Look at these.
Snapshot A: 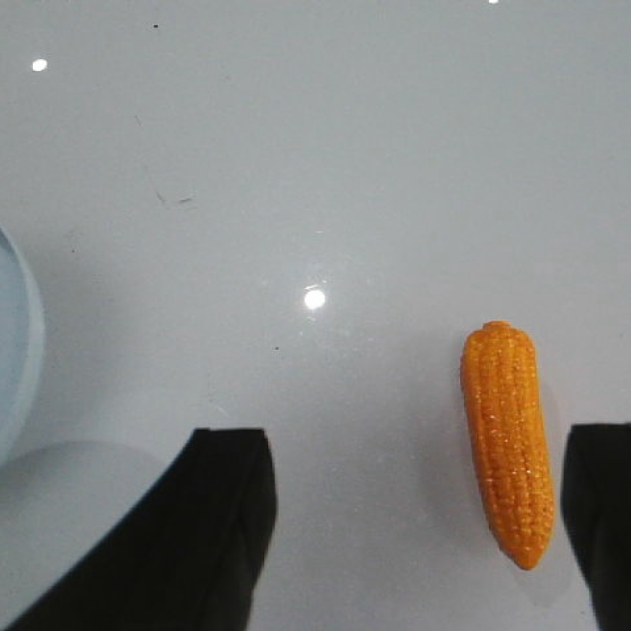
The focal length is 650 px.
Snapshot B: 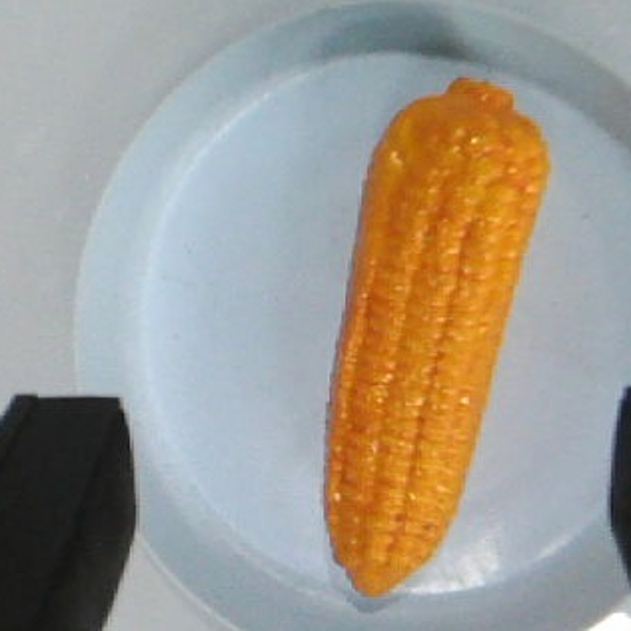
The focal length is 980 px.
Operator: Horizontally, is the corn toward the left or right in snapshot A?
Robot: right
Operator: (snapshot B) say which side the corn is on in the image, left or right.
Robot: right
